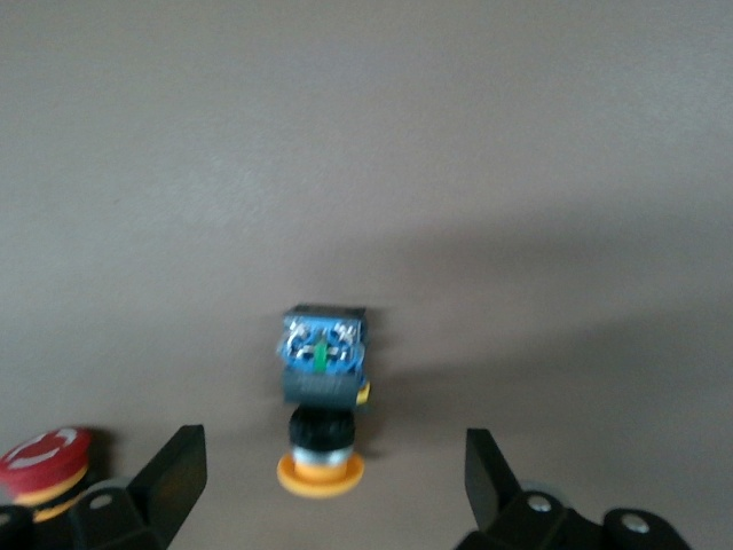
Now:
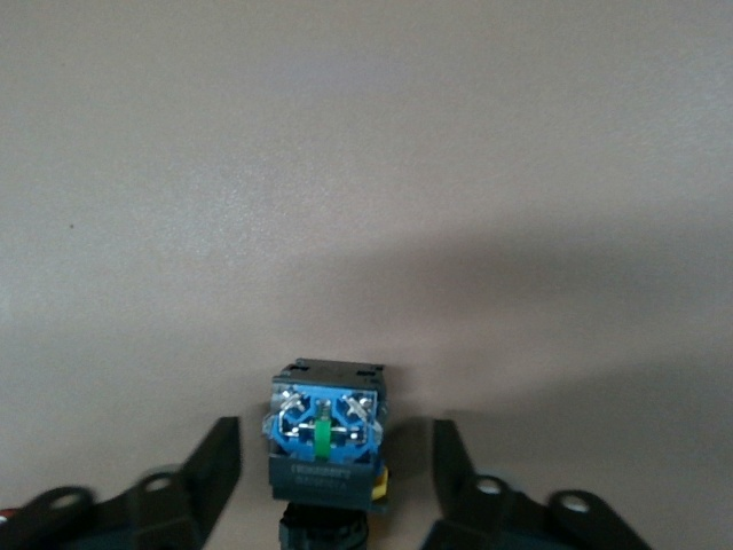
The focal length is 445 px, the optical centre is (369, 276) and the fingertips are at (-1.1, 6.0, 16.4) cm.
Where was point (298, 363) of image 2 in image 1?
[300, 306]
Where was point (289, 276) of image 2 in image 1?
[293, 239]
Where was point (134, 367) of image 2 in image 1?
[169, 312]
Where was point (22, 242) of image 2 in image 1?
[74, 215]
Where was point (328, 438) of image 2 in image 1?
[324, 357]
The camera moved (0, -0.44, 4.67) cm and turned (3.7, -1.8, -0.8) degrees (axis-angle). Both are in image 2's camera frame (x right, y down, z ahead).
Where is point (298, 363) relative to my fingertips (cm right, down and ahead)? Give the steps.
Same point in image 1: (300, 306)
Lens distortion: small
Corrected for the turn = (300, 306) rotated by (-3.7, 1.8, 0.8) degrees = (313, 334)
Parallax in y = 334 - 363 = -29 px
Pixels from centre = 334 - 276 = 58 px
Depth = (focal length * move down - pixels from centre * move ahead) / parallax = (445 * (-0.44) - 58 * 4.67) / (-29) = (-195.8 - 270.86) / (-29) = -466.66 / (-29) = 16.1 cm
Right of the camera = (x - centre x) * depth / focal length = (298 - 369) * 16.1 / 445 = -2.6 cm
Down from the camera = (y - centre y) * depth / focal length = (363 - 276) * 16.1 / 445 = 3.1 cm
Offset = (right, down, depth) - fingertips = (-2.6, 3.1, 16.1) - (-1.1, 6.0, 16.4) = (-1.5, -2.9, -0.3) cm
Between the fingers? no
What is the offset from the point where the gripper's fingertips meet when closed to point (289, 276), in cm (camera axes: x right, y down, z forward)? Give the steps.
Same point in image 1: (293, 239)
Lens distortion: small
Corrected for the turn = (293, 239) rotated by (-3.7, 1.8, 0.8) degrees = (308, 267)
Parallax in x = 308 - 289 = 19 px
Pixels from centre = 308 - 369 = -61 px
Depth = (focal length * move right - pixels from centre * move ahead) / parallax = (445 * 0 - (-61) * 4.67) / 19 = (0 - (-284.87)) / 19 = 284.87 / 19 = 15.0 cm
Right of the camera = (x - centre x) * depth / focal length = (289 - 369) * 15.0 / 445 = -2.7 cm
Down from the camera = (y - centre y) * depth / focal length = (276 - 276) * 15.0 / 445 = 0.0 cm
Offset = (right, down, depth) - fingertips = (-2.7, 0.0, 15.0) - (-1.1, 6.0, 16.4) = (-1.6, -6.0, -1.4) cm
Between the fingers? no
